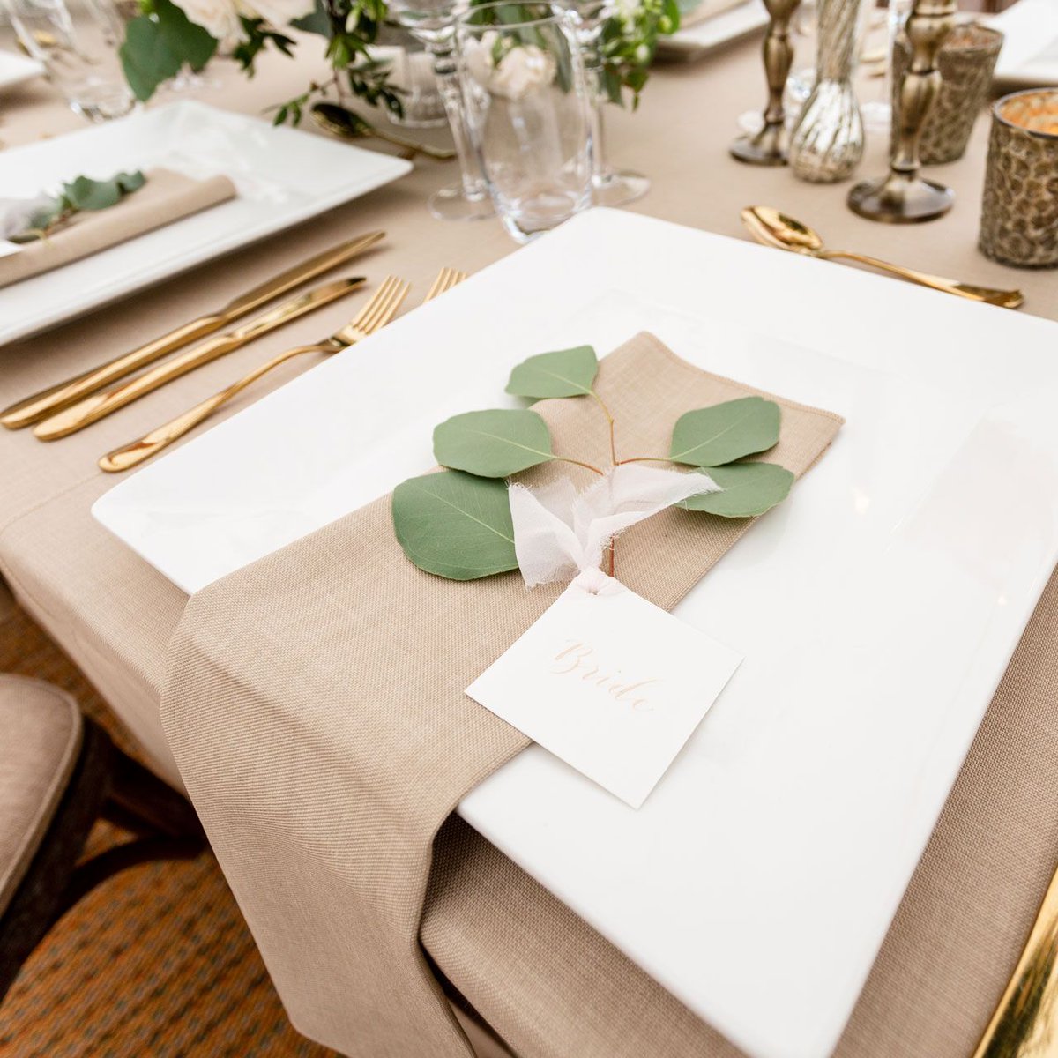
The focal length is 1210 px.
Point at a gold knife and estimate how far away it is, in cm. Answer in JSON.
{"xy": [189, 361], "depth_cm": 51.7}
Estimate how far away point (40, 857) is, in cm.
49.8
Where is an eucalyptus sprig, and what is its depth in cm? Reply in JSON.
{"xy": [523, 441], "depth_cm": 38.7}
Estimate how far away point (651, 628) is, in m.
0.342
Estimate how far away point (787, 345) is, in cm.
43.9
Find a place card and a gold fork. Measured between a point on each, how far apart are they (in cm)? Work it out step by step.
Place card: pixel (608, 684), depth ≈ 33.0 cm
Gold fork: pixel (213, 402), depth ≈ 48.8 cm
Difference across the image ≈ 17.5 cm
Depth difference = 48.8 - 33.0 = 15.8 cm
Total distance = √(difference across the image² + depth difference²) = √(17.5² + 15.8²) = 23.6 cm
